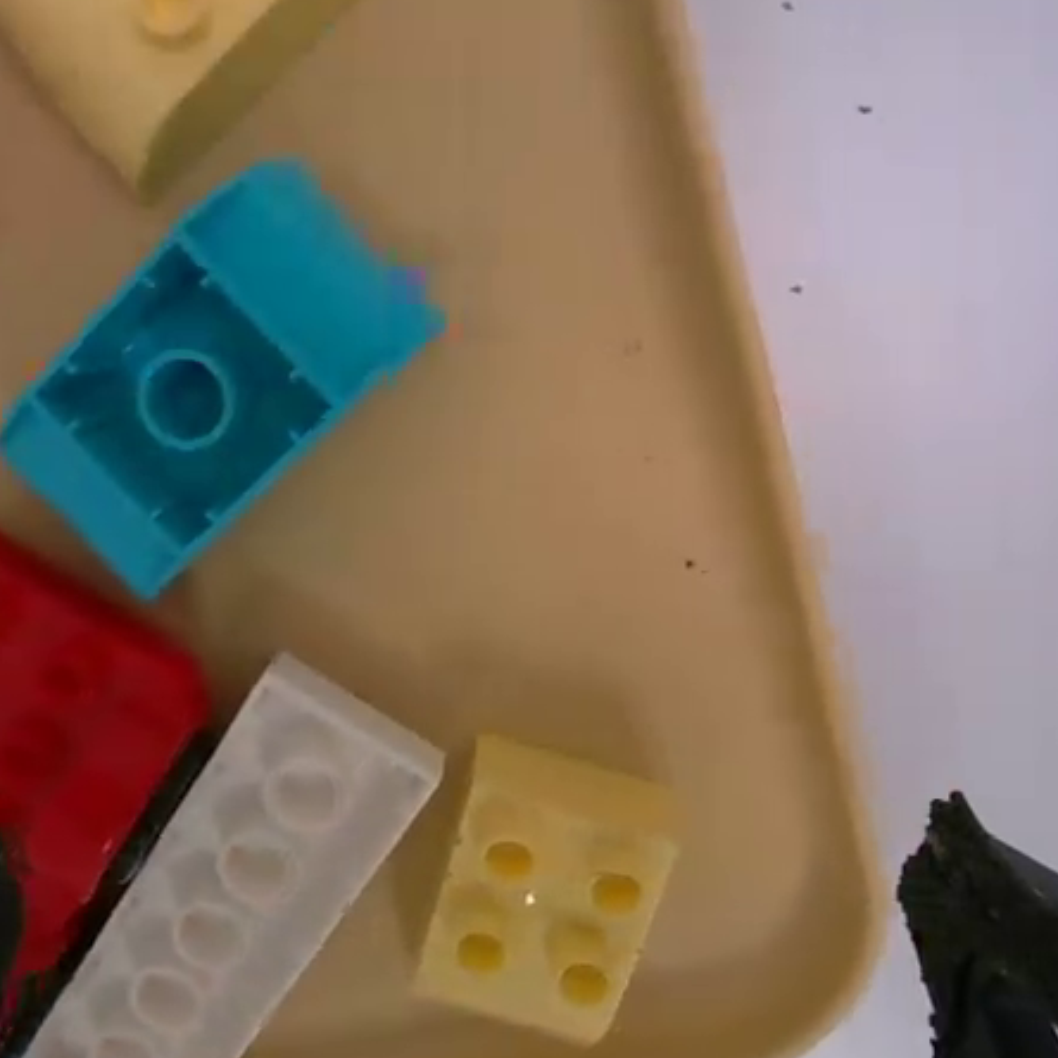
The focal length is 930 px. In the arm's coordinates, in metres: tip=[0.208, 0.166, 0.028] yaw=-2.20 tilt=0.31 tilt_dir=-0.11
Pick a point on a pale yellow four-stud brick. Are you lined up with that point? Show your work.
Pale yellow four-stud brick: at (550, 892)
Spot straight below the gripper: (508, 681)
Gap right in the picture: about 0.009 m
Gap up in the picture: about -0.027 m
Picture right, in the arm's axes = (cos(yaw), sin(yaw)) = (cos(-2.20), sin(-2.20)) = (-0.589, -0.808)
Picture up, in the arm's axes = (-sin(yaw), cos(yaw)) = (0.808, -0.589)
Move = gap right * picture right + gap up * picture up = 0.009 * (-0.589, -0.808) + (-0.027) * (0.808, -0.589) = (-0.027, 0.009) m
Goal = tip + move = (0.208, 0.166) + (-0.027, 0.009) = (0.181, 0.175) m
Length of the move = sqrt((-0.027)^2 + 0.009^2) = 0.028 m
Lined up (within 0.02 m)? 0.028 >= 0.02, so no
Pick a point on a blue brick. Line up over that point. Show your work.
Blue brick: at (224, 367)
Spot straight below the gripper: (508, 681)
Gap right in the picture: about -0.036 m
Gap up in the picture: about 0.052 m
Picture right, in the arm's axes = (cos(yaw), sin(yaw)) = (cos(-2.20), sin(-2.20)) = (-0.589, -0.808)
Picture up, in the arm's axes = (-sin(yaw), cos(yaw)) = (0.808, -0.589)
Move = gap right * picture right + gap up * picture up = -0.036 * (-0.589, -0.808) + 0.052 * (0.808, -0.589) = (0.063, -0.002) m
Goal = tip + move = (0.208, 0.166) + (0.063, -0.002) = (0.271, 0.164) m
Length of the move = sqrt(0.063^2 + (-0.002)^2) = 0.063 m
Lined up already (within 0.02 m)? 0.063 >= 0.02, so no
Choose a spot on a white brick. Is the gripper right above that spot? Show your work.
White brick: at (224, 902)
Spot straight below the gripper: (508, 681)
Gap right in the picture: about -0.045 m
Gap up in the picture: about -0.035 m
Picture right, in the arm's axes = (cos(yaw), sin(yaw)) = (cos(-2.20), sin(-2.20)) = (-0.589, -0.808)
Picture up, in the arm's axes = (-sin(yaw), cos(yaw)) = (0.808, -0.589)
Move = gap right * picture right + gap up * picture up = -0.045 * (-0.589, -0.808) + (-0.035) * (0.808, -0.589) = (-0.002, 0.057) m
Goal = tip + move = (0.208, 0.166) + (-0.002, 0.057) = (0.206, 0.223) m
Length of the move = sqrt((-0.002)^2 + 0.057^2) = 0.057 m
Lined up (within 0.02 m)? 0.057 >= 0.02, so no
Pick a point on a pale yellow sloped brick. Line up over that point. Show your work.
Pale yellow sloped brick: at (200, 34)
Spot straight below the gripper: (508, 681)
Gap right in the picture: about -0.037 m
Gap up in the picture: about 0.093 m
Picture right, in the arm's axes = (cos(yaw), sin(yaw)) = (cos(-2.20), sin(-2.20)) = (-0.589, -0.808)
Picture up, in the arm's axes = (-sin(yaw), cos(yaw)) = (0.808, -0.589)
Move = gap right * picture right + gap up * picture up = -0.037 * (-0.589, -0.808) + 0.093 * (0.808, -0.589) = (0.097, -0.025) m
Goal = tip + move = (0.208, 0.166) + (0.097, -0.025) = (0.305, 0.141) m
Length of the move = sqrt(0.097^2 + (-0.025)^2) = 0.100 m
Lined up already (within 0.02 m)? 0.100 >= 0.02, so no
